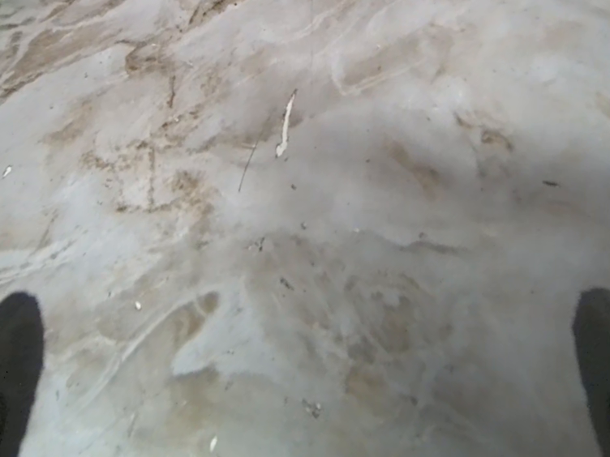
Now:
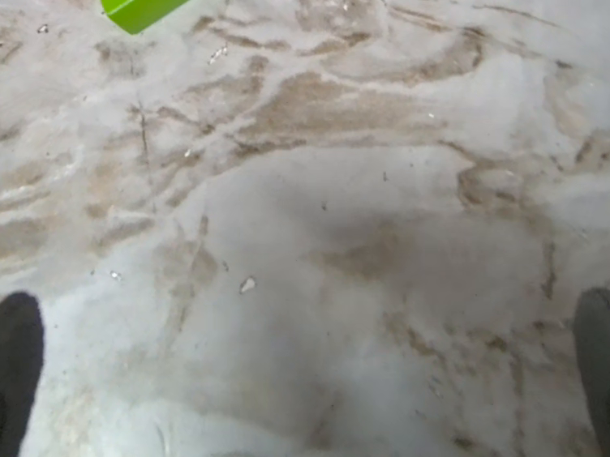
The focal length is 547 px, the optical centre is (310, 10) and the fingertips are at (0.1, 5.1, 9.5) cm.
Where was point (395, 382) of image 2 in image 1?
[86, 190]
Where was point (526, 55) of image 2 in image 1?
out of view
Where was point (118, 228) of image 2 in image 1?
out of view
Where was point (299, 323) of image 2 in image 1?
[35, 180]
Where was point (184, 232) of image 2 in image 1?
out of view
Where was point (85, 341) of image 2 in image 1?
out of view
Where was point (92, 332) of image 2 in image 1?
out of view
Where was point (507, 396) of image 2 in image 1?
[146, 172]
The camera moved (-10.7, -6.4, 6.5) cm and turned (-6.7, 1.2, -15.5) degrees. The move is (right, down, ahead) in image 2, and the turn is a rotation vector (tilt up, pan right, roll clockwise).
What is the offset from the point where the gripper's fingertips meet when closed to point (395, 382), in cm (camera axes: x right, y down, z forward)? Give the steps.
In image 1: (86, 190)
Lens distortion: small
Corrected for the turn = (86, 190) rotated by (6.7, -1.2, 15.5) degrees = (47, 57)
Shift in x = 47 - 395 = -348 px
Pixels from centre = 47 - 310 = -263 px
Depth = (focal length * move right - pixels from centre * move ahead) / shift = (547 * (-10.7) - (-263) * 6.5) / (-348) = (-5852.9 - (-1709.5)) / (-348) = -4143.4 / (-348) = 11.9 cm
Right of the camera: about 1.9 cm
Down from the camera: about 7.6 cm
Offset = (right, down, depth) - fingertips = (1.9, 7.6, 11.9) - (0.1, 5.1, 9.5) = (1.8, 2.5, 2.4) cm
Would the fingertips close on that exact spot? no
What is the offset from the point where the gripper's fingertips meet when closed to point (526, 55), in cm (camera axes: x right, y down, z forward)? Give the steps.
In image 1: out of view, so can't triangulate
Estimated depth: about 14.1 cm
Right of the camera = (x - centre x) * depth / focal length = (526 - 310) * 14.1 / 547 = 5.6 cm
Down from the camera = (y - centre y) * depth / focal length = (55 - 10) * 14.1 / 547 = 1.2 cm
Offset = (right, down, depth) - fingertips = (5.6, 1.2, 14.1) - (0.1, 5.1, 9.5) = (5.5, -3.9, 4.6) cm
Would the fingertips close on that exact spot? no
